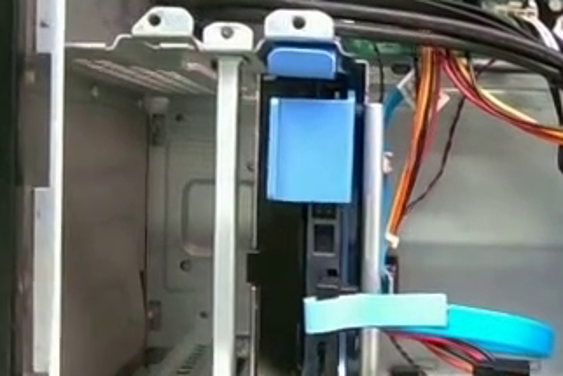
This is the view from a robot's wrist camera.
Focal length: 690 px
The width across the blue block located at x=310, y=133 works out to 2.1 centimeters.
